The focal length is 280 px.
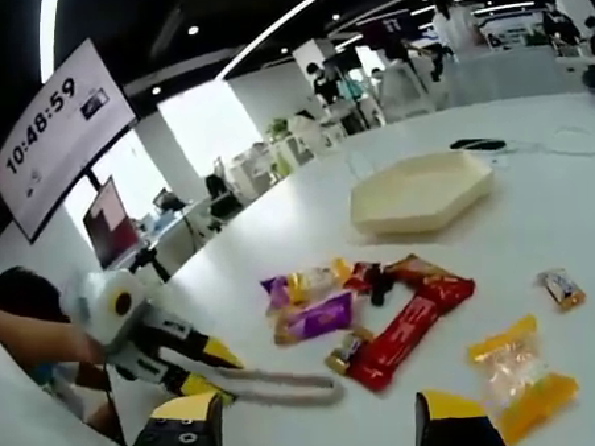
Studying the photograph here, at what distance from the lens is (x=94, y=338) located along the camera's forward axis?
20.4 centimetres

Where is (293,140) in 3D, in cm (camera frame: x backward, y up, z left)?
(-389.4, 119.0, 6.9)

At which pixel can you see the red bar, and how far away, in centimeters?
(400,334), 18.2 centimeters

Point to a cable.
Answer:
(479, 144)

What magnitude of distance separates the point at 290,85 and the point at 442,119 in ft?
18.40

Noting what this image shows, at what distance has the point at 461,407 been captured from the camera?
7.1 cm

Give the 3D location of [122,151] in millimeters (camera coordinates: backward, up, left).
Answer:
(-3891, 1301, 2918)

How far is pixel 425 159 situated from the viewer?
1.386 feet

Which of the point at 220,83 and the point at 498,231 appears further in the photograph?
the point at 220,83

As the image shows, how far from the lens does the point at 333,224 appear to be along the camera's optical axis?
445 millimetres

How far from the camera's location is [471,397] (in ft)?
0.39

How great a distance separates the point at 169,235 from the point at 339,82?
3161 millimetres

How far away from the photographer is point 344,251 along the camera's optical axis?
355mm

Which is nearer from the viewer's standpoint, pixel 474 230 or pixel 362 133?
pixel 474 230

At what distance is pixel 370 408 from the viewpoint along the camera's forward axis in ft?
0.50

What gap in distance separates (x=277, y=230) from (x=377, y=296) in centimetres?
34.3

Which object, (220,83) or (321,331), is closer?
(321,331)

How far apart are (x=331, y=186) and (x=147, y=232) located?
88.48 inches

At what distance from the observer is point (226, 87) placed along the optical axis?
4.95 m
